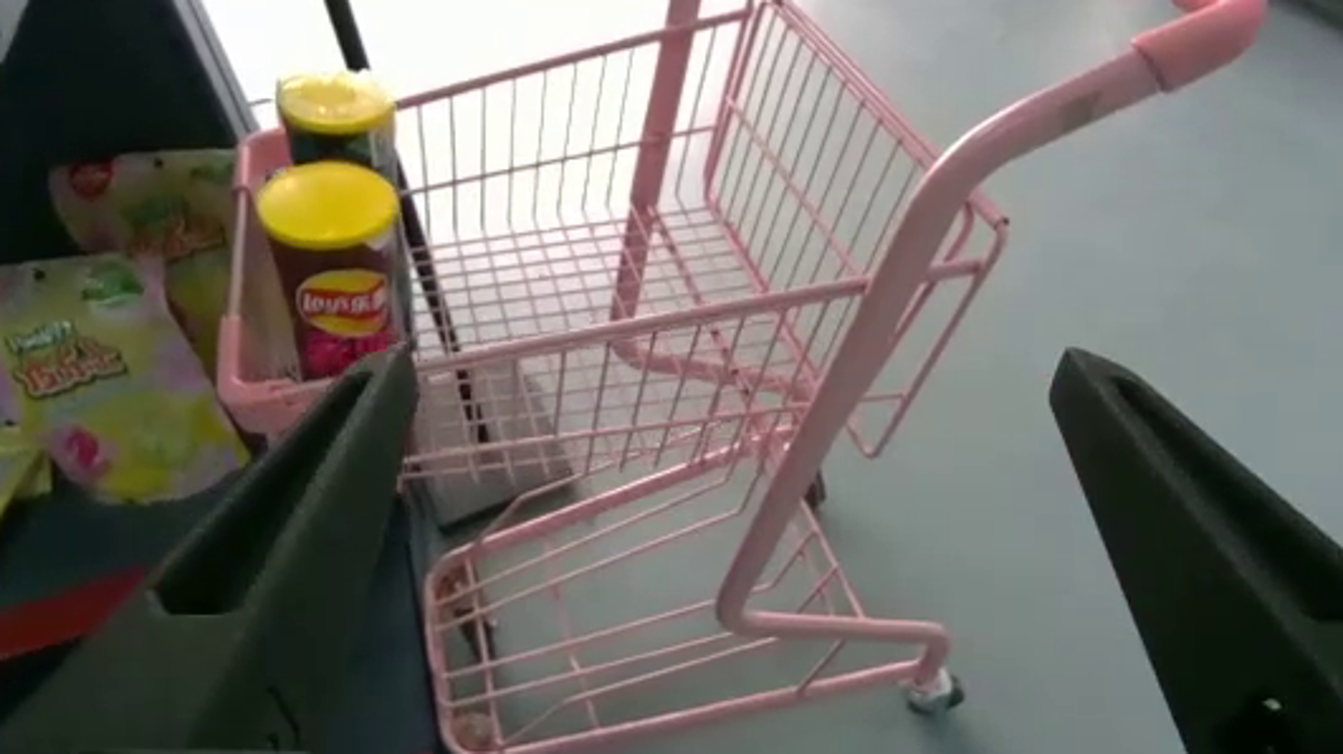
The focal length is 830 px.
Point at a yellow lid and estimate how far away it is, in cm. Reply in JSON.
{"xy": [330, 203], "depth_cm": 42.7}
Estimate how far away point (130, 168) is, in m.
0.673
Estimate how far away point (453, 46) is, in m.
2.390
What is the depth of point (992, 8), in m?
2.620
